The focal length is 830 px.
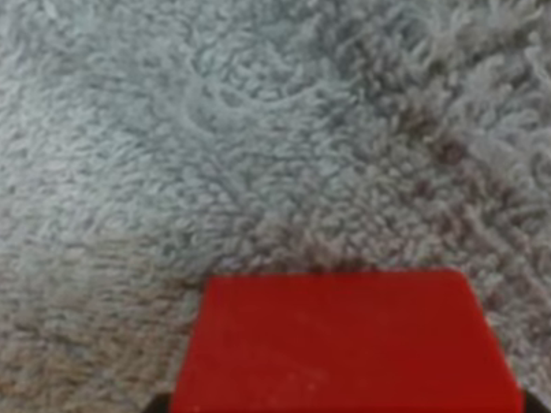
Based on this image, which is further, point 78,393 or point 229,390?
point 78,393

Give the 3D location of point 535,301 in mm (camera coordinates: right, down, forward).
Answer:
(39, 14, 123)

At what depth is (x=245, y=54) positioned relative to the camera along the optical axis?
11.5 cm

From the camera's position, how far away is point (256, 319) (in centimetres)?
11.3

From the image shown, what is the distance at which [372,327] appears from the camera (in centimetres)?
11.0

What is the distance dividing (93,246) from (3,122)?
0.071 ft

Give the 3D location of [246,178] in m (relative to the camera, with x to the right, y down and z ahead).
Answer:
(-0.004, -0.004, 0.120)

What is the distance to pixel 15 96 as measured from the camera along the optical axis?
11.8cm

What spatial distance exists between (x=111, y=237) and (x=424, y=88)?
50 mm

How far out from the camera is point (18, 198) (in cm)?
12.3

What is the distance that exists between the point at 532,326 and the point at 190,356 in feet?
0.175

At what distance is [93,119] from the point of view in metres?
0.119

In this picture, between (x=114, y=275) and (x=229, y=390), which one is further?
(x=114, y=275)

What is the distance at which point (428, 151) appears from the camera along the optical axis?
0.385 ft

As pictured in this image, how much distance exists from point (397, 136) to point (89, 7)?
45 millimetres

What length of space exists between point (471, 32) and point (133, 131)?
0.048 meters

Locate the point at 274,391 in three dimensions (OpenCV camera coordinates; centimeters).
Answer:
(0.0, 2.1, 9.6)

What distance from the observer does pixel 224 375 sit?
0.100m

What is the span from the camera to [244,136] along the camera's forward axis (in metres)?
0.118

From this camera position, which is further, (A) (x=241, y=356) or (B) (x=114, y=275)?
(B) (x=114, y=275)

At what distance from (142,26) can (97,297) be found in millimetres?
41
